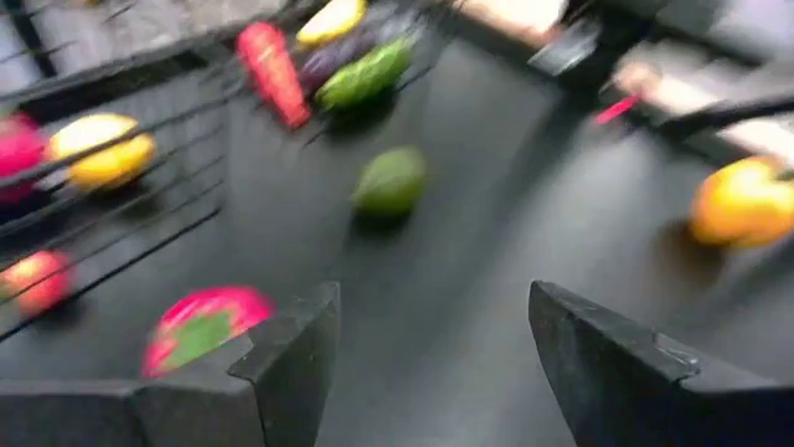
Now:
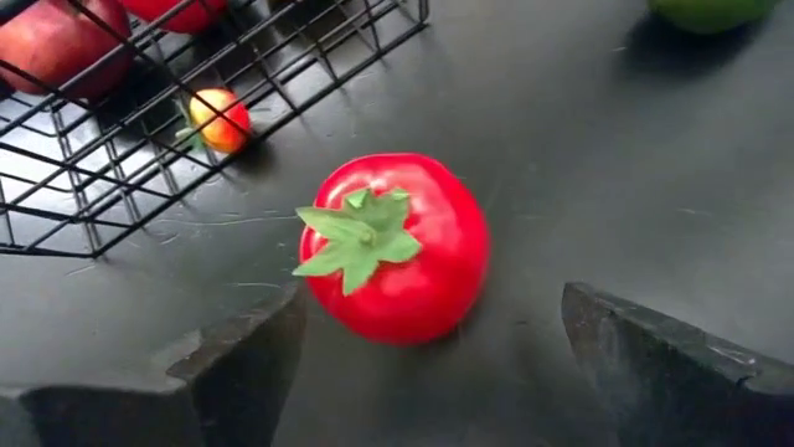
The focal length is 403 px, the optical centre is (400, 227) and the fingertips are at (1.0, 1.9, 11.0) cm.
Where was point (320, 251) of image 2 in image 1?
[172, 353]
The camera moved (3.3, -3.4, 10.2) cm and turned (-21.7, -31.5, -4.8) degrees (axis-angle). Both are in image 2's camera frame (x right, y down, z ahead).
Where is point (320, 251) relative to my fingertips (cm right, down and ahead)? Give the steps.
Match in image 1: (172, 353)
Lens distortion: small
With the camera's turn undone = (172, 353) rotated by (21.7, 31.5, 4.8) degrees = (417, 180)
Parallax in x = 417 − 320 = 97 px
Pixels from centre = 417 − 400 = 17 px
Depth = (focal length × move right − pixels from centre × move ahead) / parallax = (403 × 3.3 − 17 × 10.2) / 97 = (1329.9 − 173.4) / 97 = 1156.5 / 97 = 11.9 cm
Right of the camera = (x − centre x) × depth / focal length = (320 − 400) × 11.9 / 403 = -2.4 cm
Down from the camera = (y − centre y) × depth / focal length = (251 − 227) × 11.9 / 403 = 0.7 cm
From the fingertips = (right, down, depth) − fingertips = (-2.4, 0.7, 11.9) − (1.0, 1.9, 11.0) = (-3.4, -1.2, 0.9) cm
Between the fingers? maybe
